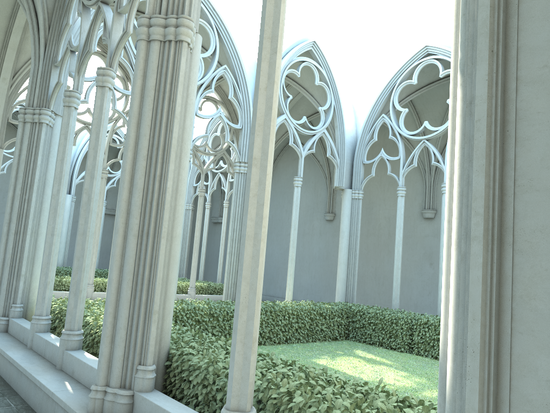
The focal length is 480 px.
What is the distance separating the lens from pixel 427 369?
891 cm

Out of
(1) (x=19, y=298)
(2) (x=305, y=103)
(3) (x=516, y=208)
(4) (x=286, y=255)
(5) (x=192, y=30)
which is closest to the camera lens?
(3) (x=516, y=208)

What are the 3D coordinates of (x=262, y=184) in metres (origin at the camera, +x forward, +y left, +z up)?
(3.32, 0.08, 0.15)

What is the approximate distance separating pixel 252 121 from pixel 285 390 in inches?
75.7

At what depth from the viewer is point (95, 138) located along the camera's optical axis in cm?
594

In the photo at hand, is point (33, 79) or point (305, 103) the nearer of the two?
point (33, 79)

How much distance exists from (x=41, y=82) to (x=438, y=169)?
1272 centimetres

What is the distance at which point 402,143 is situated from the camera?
41.7 feet

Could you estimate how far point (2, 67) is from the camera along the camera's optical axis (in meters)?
11.6

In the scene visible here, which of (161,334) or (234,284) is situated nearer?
(161,334)

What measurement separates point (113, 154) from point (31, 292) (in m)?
19.0

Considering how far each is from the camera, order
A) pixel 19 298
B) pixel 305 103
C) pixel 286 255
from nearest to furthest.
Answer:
pixel 19 298 → pixel 305 103 → pixel 286 255

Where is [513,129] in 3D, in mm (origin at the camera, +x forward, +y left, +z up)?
(1815, -910, 292)

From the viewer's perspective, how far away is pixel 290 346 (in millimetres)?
10085

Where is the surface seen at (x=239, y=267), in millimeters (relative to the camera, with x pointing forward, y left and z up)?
(3282, 246, -420)

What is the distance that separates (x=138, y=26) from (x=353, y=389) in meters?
3.83

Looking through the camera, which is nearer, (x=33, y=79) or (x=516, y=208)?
(x=516, y=208)

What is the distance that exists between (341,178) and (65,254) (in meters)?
13.8

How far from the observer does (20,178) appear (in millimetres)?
7945

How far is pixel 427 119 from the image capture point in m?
16.0

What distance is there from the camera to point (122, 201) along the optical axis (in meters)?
4.41

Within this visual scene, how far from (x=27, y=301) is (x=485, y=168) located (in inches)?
318

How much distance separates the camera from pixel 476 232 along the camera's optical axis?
1790mm
